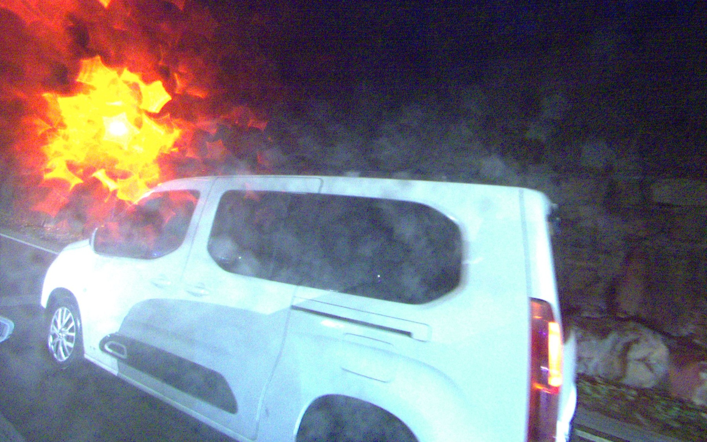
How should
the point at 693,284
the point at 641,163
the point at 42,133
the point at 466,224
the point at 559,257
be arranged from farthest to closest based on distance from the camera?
the point at 42,133 → the point at 641,163 → the point at 693,284 → the point at 466,224 → the point at 559,257

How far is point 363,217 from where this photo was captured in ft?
6.05

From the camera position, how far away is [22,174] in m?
13.6

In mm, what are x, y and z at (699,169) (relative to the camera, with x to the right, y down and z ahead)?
(6338, -1078, 6697)

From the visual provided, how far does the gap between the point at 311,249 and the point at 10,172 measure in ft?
59.4

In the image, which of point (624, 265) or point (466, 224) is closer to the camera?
point (466, 224)

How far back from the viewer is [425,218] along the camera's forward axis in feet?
5.52

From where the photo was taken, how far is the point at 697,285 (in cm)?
395

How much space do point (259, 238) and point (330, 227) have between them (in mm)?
508

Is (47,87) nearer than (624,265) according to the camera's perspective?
No

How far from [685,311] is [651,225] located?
96 cm

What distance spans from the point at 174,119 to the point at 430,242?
636 inches

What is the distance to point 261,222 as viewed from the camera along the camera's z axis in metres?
2.21

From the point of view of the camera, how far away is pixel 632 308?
13.9 ft

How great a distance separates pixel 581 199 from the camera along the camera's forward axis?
4.74 meters

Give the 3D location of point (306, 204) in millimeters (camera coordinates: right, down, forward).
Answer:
(-274, -144, 2059)

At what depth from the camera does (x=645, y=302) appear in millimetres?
4186

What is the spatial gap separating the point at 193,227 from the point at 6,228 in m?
13.2

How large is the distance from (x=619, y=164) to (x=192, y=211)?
832 cm

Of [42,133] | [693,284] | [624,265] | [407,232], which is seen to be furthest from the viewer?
[42,133]

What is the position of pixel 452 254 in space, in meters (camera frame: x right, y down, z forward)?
(0.42, 0.10, 1.57)

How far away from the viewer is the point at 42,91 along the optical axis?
18.5 metres

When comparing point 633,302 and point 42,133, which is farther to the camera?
point 42,133
